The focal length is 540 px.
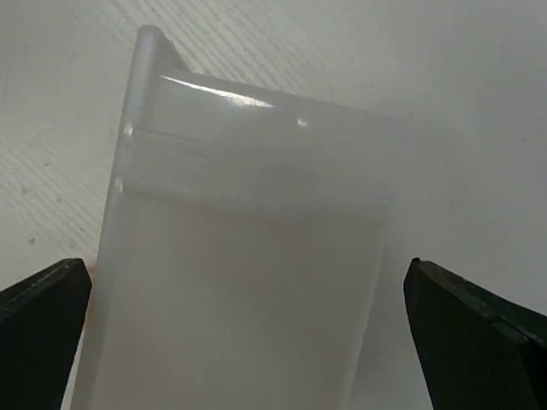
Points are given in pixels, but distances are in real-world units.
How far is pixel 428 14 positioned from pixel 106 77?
0.510 ft

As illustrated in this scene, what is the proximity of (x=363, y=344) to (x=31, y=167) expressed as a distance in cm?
18.5

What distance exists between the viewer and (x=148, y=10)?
24.6 cm

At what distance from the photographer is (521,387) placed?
0.087 m

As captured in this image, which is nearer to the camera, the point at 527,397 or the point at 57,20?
the point at 527,397

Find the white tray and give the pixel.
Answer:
[248, 199]

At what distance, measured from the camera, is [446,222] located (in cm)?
26.6

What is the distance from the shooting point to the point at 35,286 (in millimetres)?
116

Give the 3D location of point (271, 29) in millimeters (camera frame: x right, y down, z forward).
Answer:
(-1, -83, 250)

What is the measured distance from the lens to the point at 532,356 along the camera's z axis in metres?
0.085

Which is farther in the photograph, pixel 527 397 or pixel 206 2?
pixel 206 2

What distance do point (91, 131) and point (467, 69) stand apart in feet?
0.598

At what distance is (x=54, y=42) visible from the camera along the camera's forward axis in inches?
9.66

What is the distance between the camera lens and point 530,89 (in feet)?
0.854

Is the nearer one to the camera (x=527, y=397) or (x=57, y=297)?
(x=527, y=397)

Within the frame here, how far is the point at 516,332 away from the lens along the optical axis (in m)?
0.092

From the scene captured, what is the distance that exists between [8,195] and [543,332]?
0.239 meters

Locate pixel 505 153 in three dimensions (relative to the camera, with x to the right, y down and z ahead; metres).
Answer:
(0.112, -0.025, 0.263)
